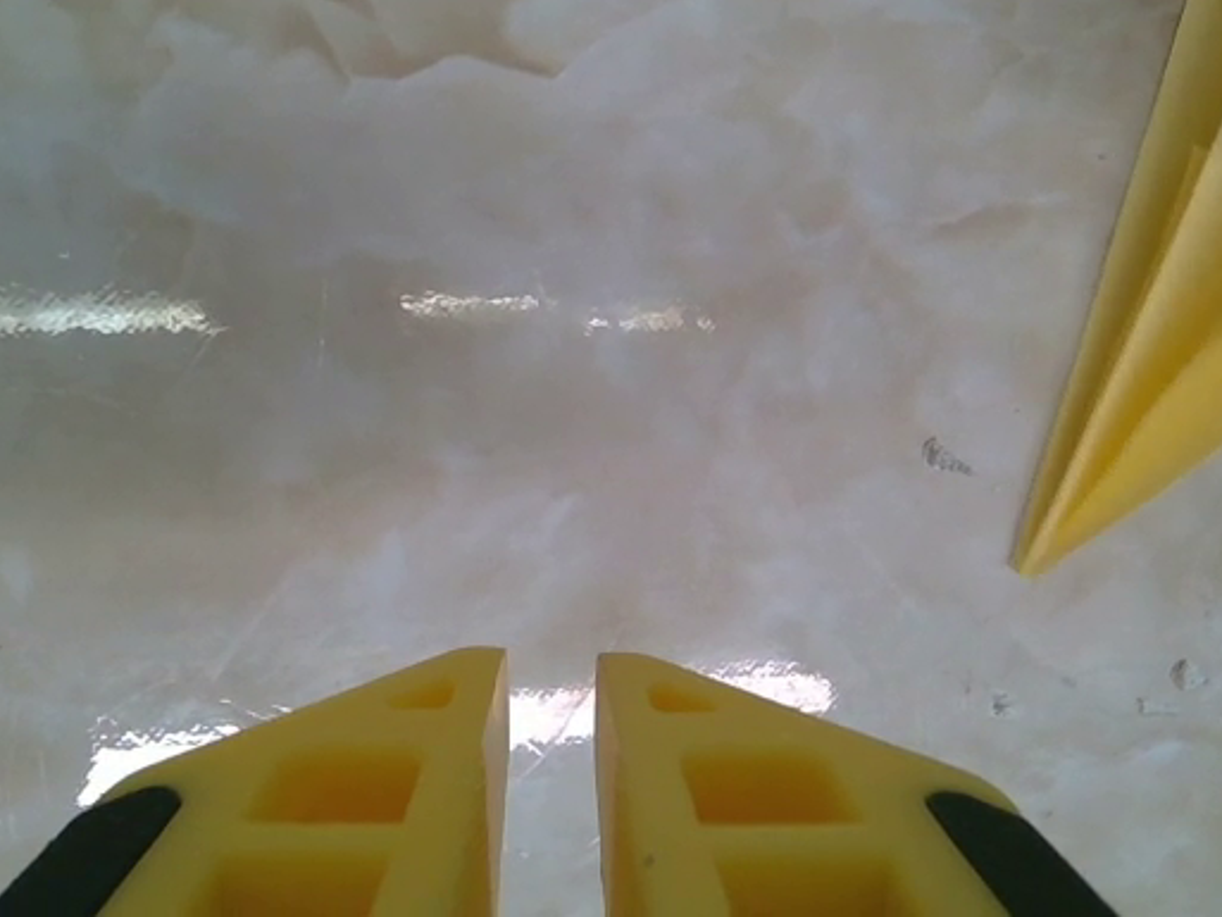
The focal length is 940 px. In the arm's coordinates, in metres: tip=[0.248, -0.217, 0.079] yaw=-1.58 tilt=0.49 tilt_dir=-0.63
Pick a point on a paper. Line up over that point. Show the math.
Paper: pixel (1206, 327)
Spot straight below the gripper: (433, 532)
Error right in the image: about 0.163 m
Error up in the image: about 0.033 m
Image right, in the arm's axes = (cos(yaw), sin(yaw)) = (cos(-1.58), sin(-1.58)) = (-0.009, -1.000)
Image up, in the arm's axes = (-sin(yaw), cos(yaw)) = (1.000, -0.009)
Move = error right * image right + error up * image up = 0.163 * (-0.009, -1.000) + 0.033 * (1.000, -0.009) = (0.032, -0.163) m
Target = tip + move = (0.248, -0.217) + (0.032, -0.163) = (0.280, -0.380) m
Length of the move = sqrt(0.032^2 + (-0.163)^2) = 0.166 m
Lined up before moving (within 0.02 m)? 0.166 >= 0.02, so no
